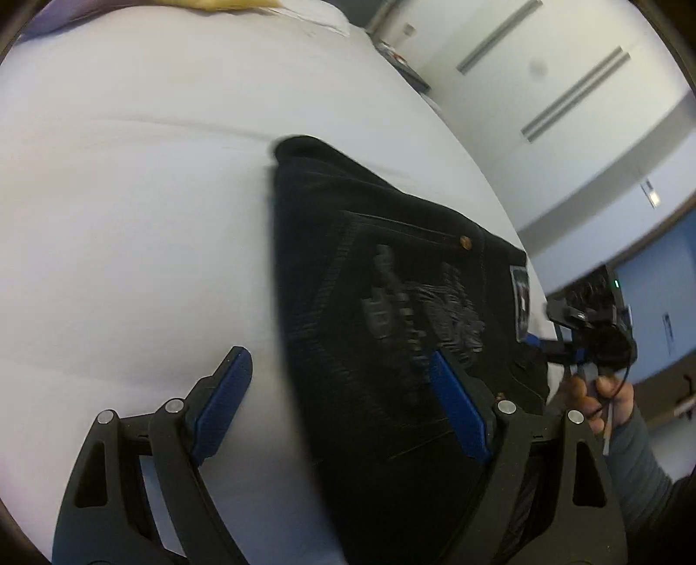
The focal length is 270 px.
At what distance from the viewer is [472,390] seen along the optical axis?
0.260ft

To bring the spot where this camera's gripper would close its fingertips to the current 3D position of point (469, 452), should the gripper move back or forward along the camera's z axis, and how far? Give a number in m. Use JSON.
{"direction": "back", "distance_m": 0.066}

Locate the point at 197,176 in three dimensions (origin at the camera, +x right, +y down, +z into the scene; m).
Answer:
(-0.091, -0.067, 0.143)

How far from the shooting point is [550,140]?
3.350ft

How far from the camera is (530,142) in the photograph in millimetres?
1132

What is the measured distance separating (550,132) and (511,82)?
1.680ft

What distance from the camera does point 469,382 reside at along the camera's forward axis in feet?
0.275

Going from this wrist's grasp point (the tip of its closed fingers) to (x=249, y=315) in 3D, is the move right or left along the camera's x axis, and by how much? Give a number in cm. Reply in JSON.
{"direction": "left", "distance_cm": 4.5}

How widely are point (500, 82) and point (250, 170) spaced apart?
2.026 meters

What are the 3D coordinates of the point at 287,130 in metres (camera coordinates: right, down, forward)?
(-0.049, -0.137, 0.211)

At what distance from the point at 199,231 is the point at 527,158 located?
5.566ft

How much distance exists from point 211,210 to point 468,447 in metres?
0.165

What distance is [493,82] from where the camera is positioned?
50.02 inches

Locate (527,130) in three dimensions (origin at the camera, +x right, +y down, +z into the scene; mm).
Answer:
(1108, -914, 1134)

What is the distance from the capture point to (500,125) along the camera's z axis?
50.67 inches

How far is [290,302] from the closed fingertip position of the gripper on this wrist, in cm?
3.5

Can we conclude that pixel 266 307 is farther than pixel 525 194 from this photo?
No

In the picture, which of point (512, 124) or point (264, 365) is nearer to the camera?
point (264, 365)

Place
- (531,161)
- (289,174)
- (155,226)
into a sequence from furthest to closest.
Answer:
(531,161)
(289,174)
(155,226)

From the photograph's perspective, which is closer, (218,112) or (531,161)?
(218,112)

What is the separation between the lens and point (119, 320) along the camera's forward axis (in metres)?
0.089

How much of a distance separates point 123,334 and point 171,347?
0.024m

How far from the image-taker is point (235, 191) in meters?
0.154

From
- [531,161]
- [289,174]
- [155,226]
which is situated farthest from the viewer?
[531,161]

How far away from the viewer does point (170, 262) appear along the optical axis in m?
0.114

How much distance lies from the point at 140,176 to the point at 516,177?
169.1 cm

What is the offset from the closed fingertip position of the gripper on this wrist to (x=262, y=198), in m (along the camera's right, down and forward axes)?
(-0.051, -0.089, 0.031)
